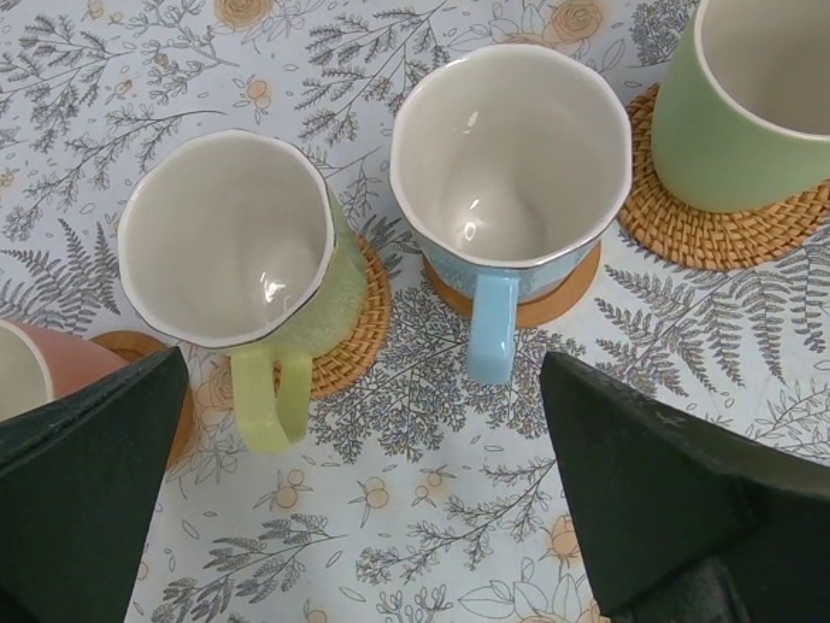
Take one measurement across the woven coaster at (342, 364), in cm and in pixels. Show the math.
True size ≈ 7.4 cm
Opposite edges: (333, 394), (381, 262)
Apparent size = √((381 − 333)² + (394 − 262)²) = 140 px
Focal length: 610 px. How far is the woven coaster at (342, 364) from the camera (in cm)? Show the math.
Distance = focal length × true size / apparent size = 610 × 7.4 / 140 = 32.2 cm
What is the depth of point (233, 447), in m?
0.33
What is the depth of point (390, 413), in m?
0.31
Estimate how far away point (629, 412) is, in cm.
10.2
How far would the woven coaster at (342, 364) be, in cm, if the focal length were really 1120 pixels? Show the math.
Distance = focal length × true size / apparent size = 1120 × 7.4 / 140 = 59.2 cm
